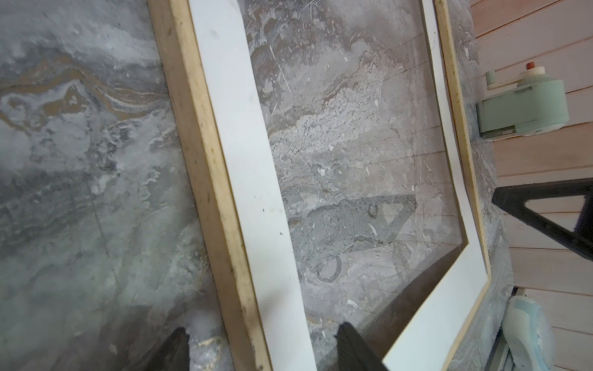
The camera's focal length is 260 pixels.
What is the distance between the camera and the point at <33, 327>? No need to be exact.

7 centimeters

I want to know how far the rail at <205, 153> is from the camera. No need to be exact.

9 centimeters

Which lies at a shorter distance from the camera: the point at <493, 11> or the mat strip at <244, 112>?

The mat strip at <244, 112>

depth from camera for the point at <26, 145>
No need to be exact.

7 centimeters

What's the depth of the point at <468, 252> in this frame? No need to be exact.

31 centimeters

Find the depth of the point at <222, 344>. No need to be exact.

11 centimeters

Need depth of the point at <553, 150> from the camera. No need to be exact.

51 centimeters

